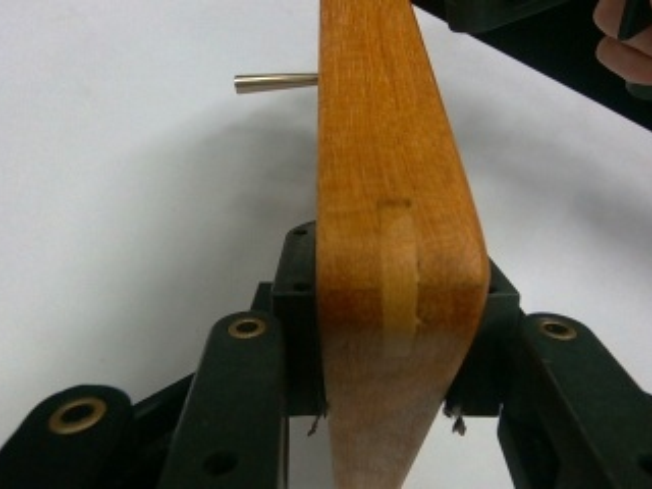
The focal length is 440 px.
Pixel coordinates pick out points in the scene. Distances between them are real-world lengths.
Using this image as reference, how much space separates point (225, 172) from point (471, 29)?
0.131 metres

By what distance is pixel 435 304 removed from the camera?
0.200 feet

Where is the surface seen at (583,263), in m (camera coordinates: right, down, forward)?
(0.144, 0.011, 0.244)

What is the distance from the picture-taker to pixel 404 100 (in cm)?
8.3

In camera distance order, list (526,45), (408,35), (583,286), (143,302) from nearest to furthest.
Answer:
(408,35) < (143,302) < (583,286) < (526,45)

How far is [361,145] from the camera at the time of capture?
7.4 centimetres

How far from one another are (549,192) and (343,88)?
0.766ft

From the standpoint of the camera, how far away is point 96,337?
16.2 centimetres

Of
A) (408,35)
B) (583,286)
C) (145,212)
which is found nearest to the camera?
(408,35)

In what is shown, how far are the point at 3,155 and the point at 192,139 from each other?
0.275ft

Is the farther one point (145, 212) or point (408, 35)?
point (145, 212)

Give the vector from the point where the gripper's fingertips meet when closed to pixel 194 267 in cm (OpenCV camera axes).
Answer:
(-6.8, 0.4, 7.6)

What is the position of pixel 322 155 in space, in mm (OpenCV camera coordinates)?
(0, -15, 74)

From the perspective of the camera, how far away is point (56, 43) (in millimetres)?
253

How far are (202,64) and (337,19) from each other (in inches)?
7.45

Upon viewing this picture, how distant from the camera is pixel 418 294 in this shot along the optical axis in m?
0.060

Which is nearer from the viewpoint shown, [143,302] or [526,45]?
[143,302]

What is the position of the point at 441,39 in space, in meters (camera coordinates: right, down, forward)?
(0.096, -0.171, 0.364)

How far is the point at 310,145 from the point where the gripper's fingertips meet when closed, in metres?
0.154

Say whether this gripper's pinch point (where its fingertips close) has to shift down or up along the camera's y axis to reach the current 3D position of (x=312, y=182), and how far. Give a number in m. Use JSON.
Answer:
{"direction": "up", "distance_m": 0.040}

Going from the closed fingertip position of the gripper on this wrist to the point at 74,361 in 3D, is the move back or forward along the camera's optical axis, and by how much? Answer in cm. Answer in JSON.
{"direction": "forward", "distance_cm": 4.3}

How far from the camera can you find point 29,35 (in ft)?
0.825

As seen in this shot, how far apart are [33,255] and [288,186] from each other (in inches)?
4.54

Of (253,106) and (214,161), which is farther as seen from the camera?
(253,106)

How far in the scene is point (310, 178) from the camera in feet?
0.774

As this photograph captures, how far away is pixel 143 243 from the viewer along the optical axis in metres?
0.190

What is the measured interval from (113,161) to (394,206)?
0.614 feet
